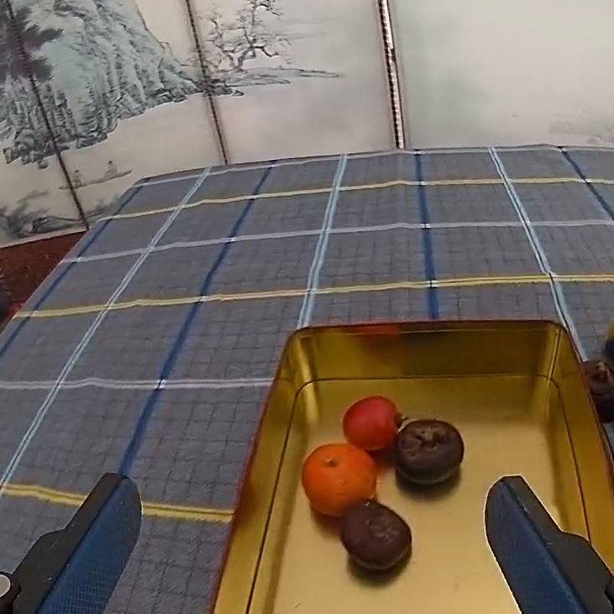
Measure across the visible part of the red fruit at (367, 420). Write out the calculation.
Actual span ~ 3.2 cm
Edge pixels: (346, 410), (396, 435)
Span in the image = sqrt((396 - 346)**2 + (435 - 410)**2) = 56 px
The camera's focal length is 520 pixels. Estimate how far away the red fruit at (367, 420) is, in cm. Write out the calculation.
Distance from the camera = focal length * actual span / span in the image = 520 * 3.2 / 56 = 29.7 cm
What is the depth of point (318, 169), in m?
0.67
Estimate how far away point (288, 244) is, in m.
0.52
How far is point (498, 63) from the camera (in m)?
0.84
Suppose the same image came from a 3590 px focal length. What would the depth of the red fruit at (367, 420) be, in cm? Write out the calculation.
Distance from the camera = focal length * actual span / span in the image = 3590 * 3.2 / 56 = 205.1 cm
